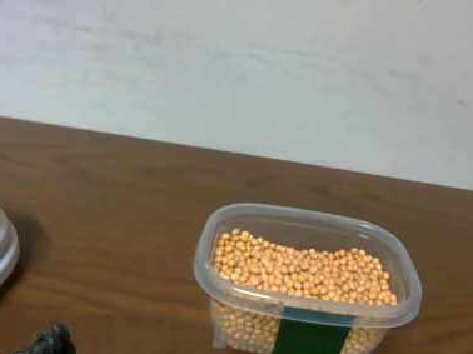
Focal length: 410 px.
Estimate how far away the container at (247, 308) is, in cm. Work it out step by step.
Physical size: about 15.1 cm
Opposite edges: (194, 266), (419, 308)
Size in pixels = sqrt((419 - 194)^2 + (308 - 266)^2) = 229 px
Depth = focal length * physical size / size in pixels = 410 * 15.1 / 229 = 27.0 cm
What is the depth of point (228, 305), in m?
0.255
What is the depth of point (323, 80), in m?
0.566
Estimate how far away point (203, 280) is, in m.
0.260
